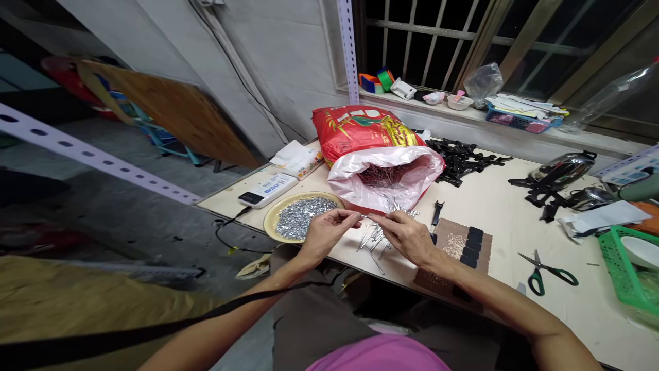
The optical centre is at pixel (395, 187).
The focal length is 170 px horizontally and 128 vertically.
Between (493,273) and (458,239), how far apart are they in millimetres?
123

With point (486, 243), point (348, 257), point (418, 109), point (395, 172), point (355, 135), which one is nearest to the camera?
point (348, 257)

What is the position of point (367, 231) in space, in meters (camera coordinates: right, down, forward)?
(-0.074, 0.154, 0.436)

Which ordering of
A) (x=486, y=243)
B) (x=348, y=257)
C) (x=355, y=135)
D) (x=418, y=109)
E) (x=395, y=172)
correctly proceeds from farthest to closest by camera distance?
1. (x=418, y=109)
2. (x=395, y=172)
3. (x=355, y=135)
4. (x=486, y=243)
5. (x=348, y=257)

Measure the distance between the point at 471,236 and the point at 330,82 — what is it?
3.488 ft

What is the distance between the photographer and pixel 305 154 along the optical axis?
21.13 inches

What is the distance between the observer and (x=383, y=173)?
567 mm

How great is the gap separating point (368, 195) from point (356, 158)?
14.6 centimetres

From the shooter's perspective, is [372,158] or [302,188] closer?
[372,158]

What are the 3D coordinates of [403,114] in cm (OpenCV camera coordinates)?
(3.8, -48.8, 83.1)

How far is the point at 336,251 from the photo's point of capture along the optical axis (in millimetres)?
393

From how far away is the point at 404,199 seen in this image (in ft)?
1.634

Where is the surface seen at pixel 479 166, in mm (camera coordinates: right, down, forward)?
(349, -118, 688)

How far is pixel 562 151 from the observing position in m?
0.735

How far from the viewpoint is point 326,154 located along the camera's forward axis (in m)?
0.438

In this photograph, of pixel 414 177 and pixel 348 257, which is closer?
pixel 348 257

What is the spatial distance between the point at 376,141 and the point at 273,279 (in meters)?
0.460

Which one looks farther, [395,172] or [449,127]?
[449,127]

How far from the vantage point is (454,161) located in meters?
0.647

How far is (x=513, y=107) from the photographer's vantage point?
63.0 cm

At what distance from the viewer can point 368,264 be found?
37.8 centimetres

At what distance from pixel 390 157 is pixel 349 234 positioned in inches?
11.29

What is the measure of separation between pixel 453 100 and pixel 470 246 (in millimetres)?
783
